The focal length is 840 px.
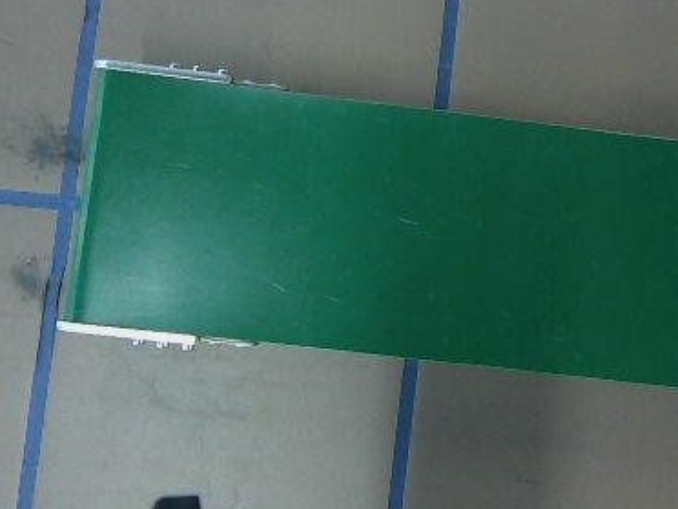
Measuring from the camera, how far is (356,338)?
0.500m

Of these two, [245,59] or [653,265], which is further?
[245,59]

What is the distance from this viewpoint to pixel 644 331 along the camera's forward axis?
19.61 inches

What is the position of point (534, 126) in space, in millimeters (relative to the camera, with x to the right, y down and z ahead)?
(118, -77, 499)

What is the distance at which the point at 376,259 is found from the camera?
1.642ft

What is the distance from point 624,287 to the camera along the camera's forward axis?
1.636ft

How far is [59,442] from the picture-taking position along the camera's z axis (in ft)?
1.888

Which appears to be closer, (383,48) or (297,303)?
(297,303)

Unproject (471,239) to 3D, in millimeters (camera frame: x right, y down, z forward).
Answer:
(79, -9, 500)

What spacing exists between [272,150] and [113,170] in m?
0.094

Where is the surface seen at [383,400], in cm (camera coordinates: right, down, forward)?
(3.0, 9.8, 57.3)

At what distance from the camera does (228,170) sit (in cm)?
50.2

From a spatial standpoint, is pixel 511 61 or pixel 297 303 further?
pixel 511 61

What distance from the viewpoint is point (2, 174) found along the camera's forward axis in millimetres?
575

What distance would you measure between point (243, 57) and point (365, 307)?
0.198 m

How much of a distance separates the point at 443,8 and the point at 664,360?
273 millimetres

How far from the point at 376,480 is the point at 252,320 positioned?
0.503ft

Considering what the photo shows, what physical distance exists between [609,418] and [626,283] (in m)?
0.119

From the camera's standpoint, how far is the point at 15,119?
57.5cm

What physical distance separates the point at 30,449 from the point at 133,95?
0.247m

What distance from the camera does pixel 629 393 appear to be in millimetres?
571
